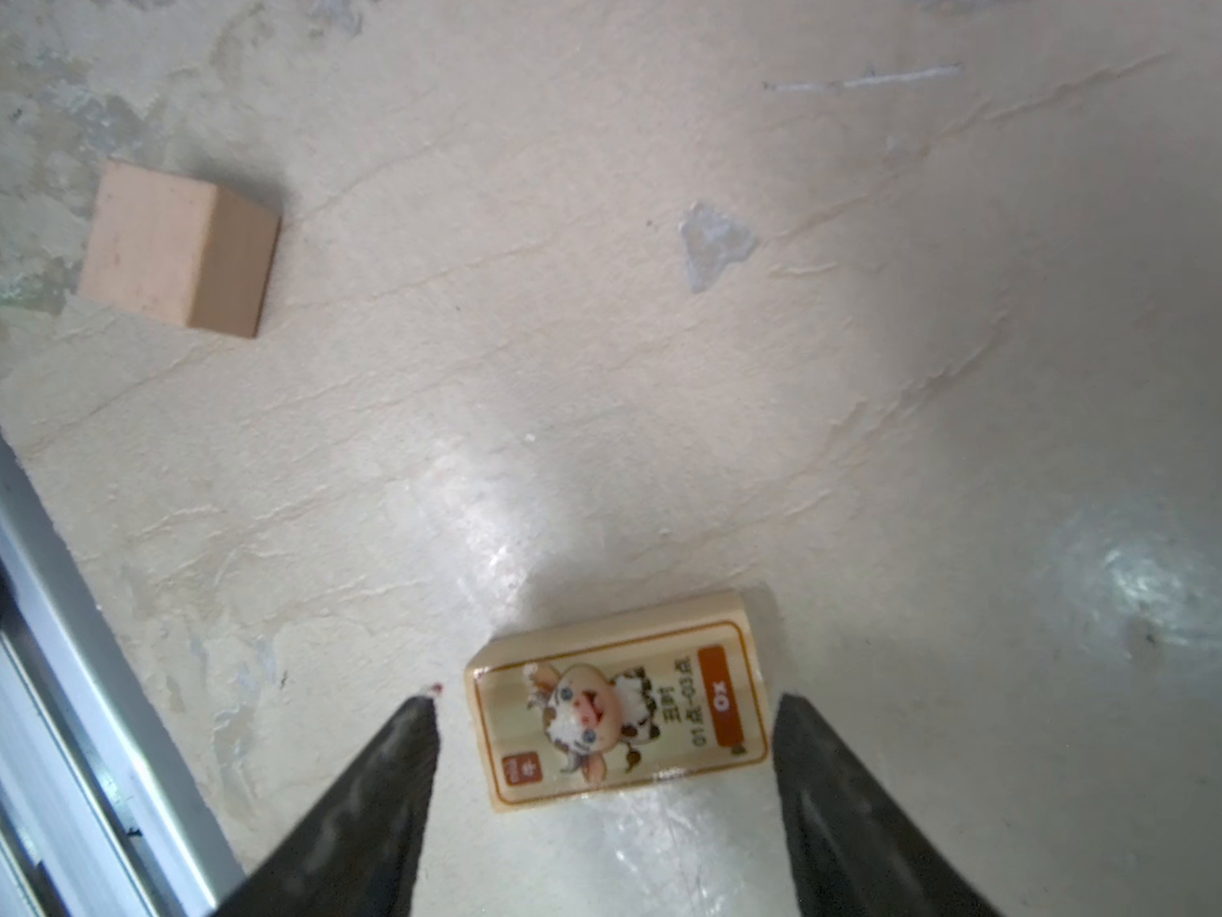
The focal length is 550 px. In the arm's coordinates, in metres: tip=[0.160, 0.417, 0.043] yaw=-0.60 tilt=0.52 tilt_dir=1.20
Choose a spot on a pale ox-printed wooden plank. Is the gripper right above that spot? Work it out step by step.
Pale ox-printed wooden plank: at (619, 704)
Where the gripper would land: (609, 697)
Gap right in the image ≈ 0.003 m
Gap up in the image ≈ -0.002 m
Image right, in the arm's axes = (cos(yaw), sin(yaw)) = (cos(-0.60), sin(-0.60)) = (0.825, -0.565)
Image up, in the arm's axes = (-sin(yaw), cos(yaw)) = (0.565, 0.825)
Move = gap right × image right + gap up × image up = 0.003 × (0.825, -0.565) + (-0.002) × (0.565, 0.825) = (0.001, -0.003) m
Target = tip + move = (0.160, 0.417) + (0.001, -0.003) = (0.161, 0.414) m
Distance to move = √(0.001² + (-0.003)²) = 0.003 m
Lined up (within 0.02 m)? 0.003 < 0.02, so yes
